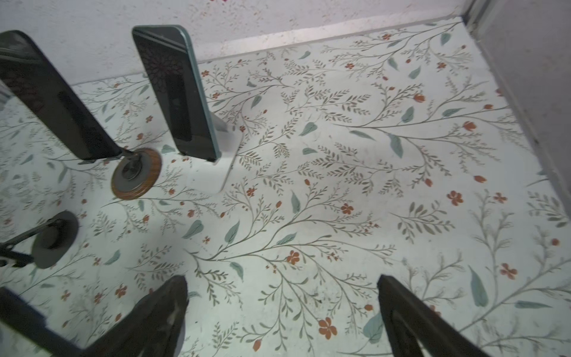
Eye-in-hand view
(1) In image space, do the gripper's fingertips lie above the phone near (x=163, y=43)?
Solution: No.
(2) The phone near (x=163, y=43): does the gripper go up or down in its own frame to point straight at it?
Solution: Up.
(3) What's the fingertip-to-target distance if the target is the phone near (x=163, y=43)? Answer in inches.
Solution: ~9.2 in.
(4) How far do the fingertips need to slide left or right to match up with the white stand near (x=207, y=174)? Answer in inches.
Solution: Left 4.6 in.
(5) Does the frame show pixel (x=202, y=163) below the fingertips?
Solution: No.
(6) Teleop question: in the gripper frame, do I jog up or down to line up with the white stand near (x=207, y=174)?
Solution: Down.
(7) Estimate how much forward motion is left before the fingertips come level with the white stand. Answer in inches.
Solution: ~8.7 in.
